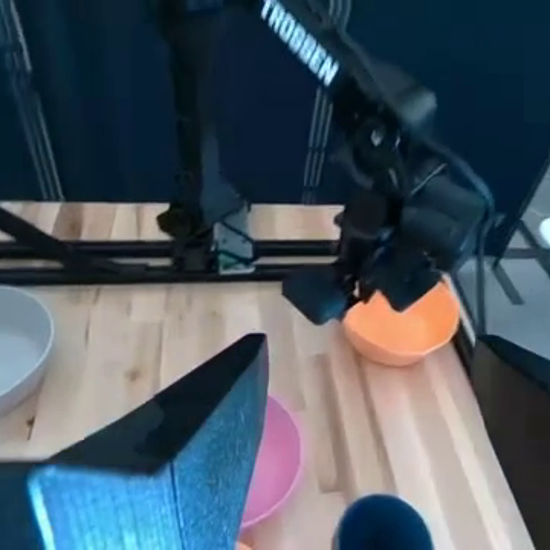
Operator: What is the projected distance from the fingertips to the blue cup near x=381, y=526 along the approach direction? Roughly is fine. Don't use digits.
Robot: Two hundred twenty-seven millimetres.
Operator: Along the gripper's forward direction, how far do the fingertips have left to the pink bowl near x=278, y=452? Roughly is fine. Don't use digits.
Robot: Three hundred twenty-five millimetres.
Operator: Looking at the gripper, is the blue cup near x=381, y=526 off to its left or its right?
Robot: Right.
